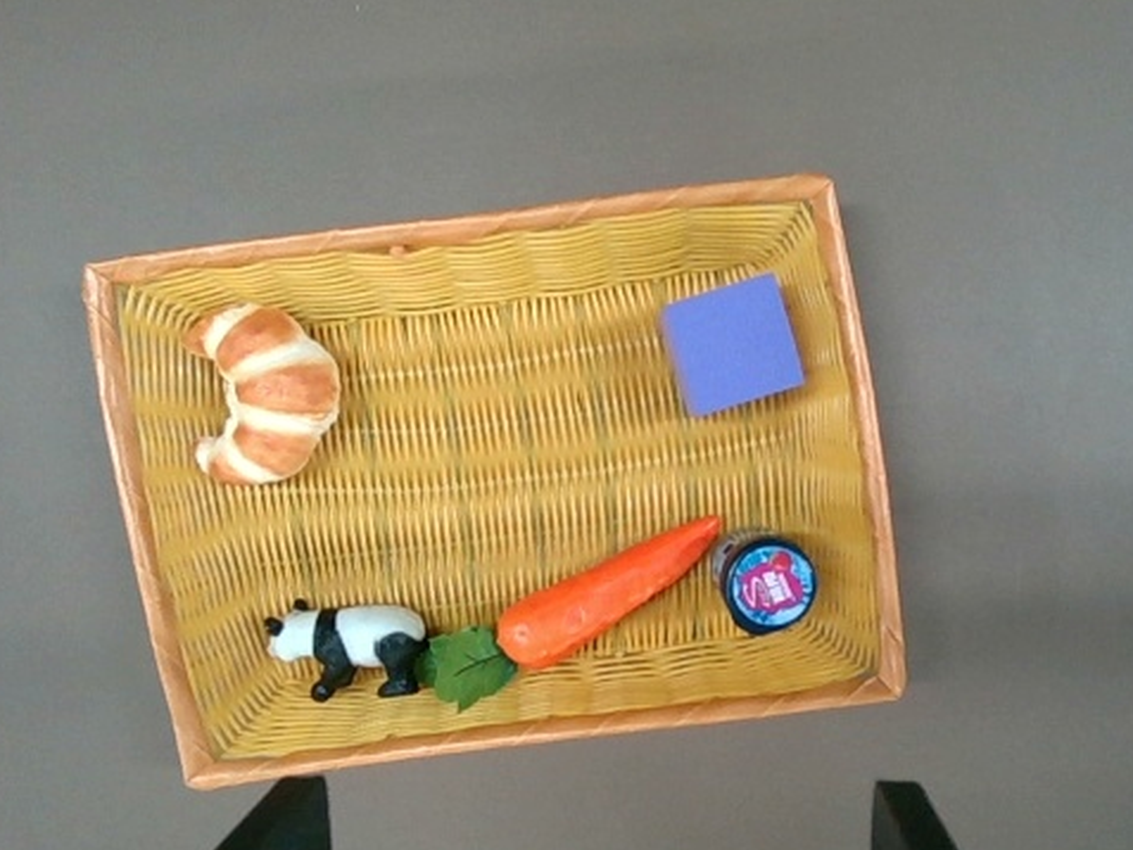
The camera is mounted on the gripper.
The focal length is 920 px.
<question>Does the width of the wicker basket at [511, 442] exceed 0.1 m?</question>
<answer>yes</answer>
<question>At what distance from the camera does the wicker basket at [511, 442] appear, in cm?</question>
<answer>roughly 54.3 cm</answer>
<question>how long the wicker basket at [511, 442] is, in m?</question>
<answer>roughly 0.394 m</answer>
